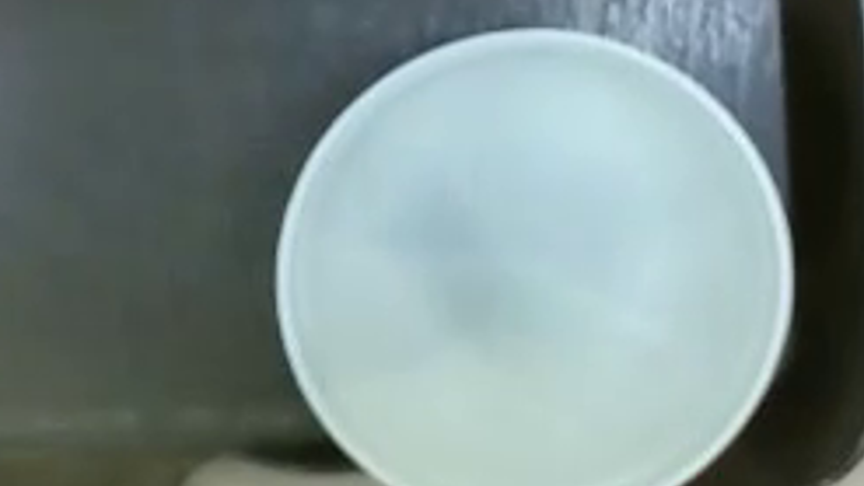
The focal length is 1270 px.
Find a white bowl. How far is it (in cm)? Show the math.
Position in the image: (533, 281)
Endpoints: (278, 281), (792, 281)
Span in the image = 792 − 278 = 514 px
True span ≈ 13.3 cm
Distance = focal length × true span ÷ span in the image = 1270 × 13.3 ÷ 514 = 32.9 cm
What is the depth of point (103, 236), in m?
0.33
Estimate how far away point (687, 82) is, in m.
0.32
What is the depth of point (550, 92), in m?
0.32
